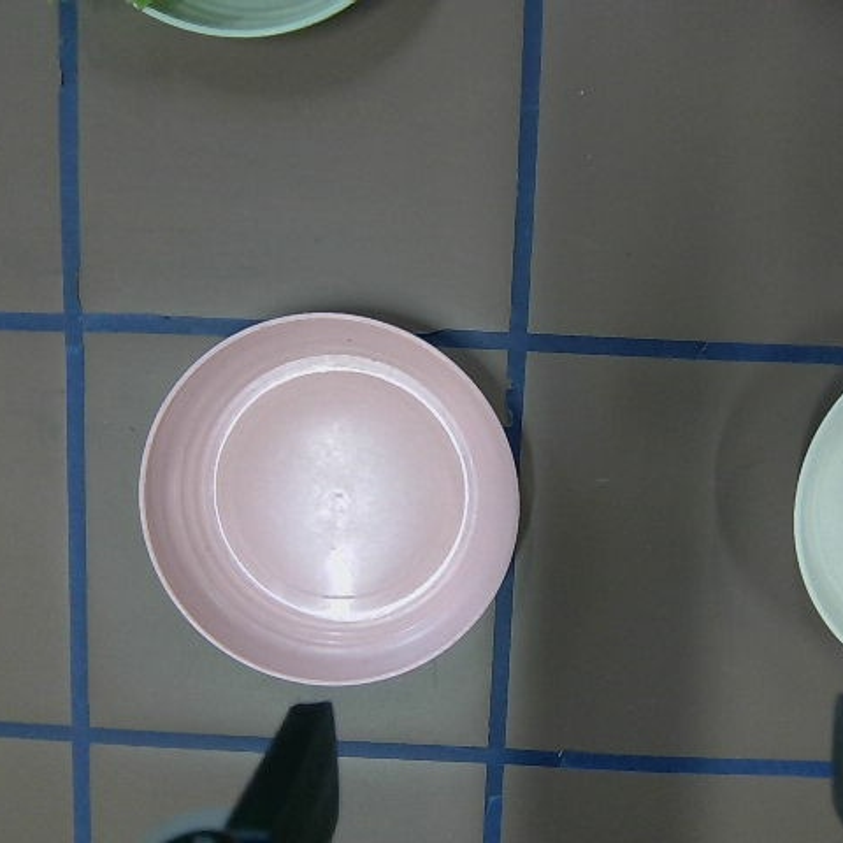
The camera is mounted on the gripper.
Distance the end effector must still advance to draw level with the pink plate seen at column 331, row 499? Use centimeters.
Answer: about 29.8 cm
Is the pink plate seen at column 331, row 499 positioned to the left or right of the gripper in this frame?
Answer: left
